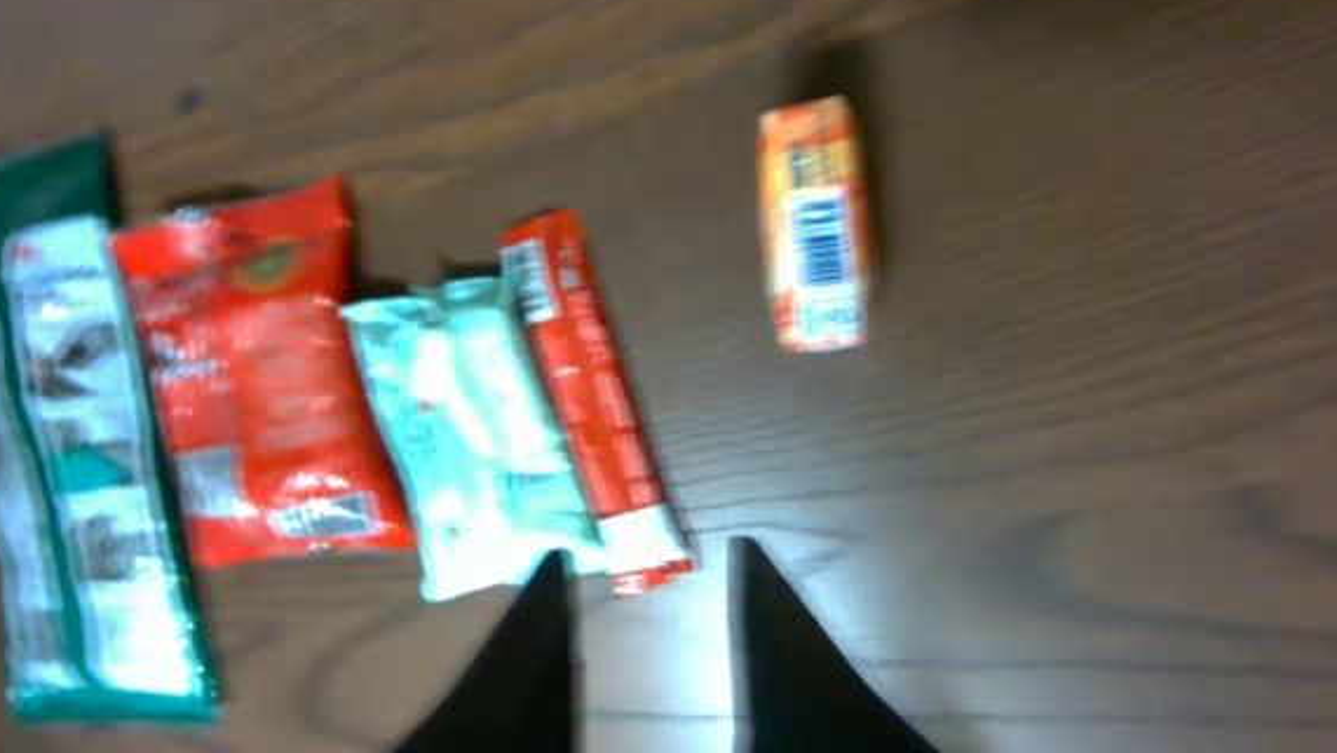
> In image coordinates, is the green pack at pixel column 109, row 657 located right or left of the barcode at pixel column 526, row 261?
Left.
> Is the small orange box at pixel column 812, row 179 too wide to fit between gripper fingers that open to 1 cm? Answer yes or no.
Yes.
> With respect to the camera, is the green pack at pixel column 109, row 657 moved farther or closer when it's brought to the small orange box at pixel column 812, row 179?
Closer.
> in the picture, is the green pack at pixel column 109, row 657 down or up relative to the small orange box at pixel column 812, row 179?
Down.
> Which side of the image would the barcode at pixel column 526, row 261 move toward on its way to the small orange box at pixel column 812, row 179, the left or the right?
Right.
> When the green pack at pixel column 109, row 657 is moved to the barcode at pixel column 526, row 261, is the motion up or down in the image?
Up.
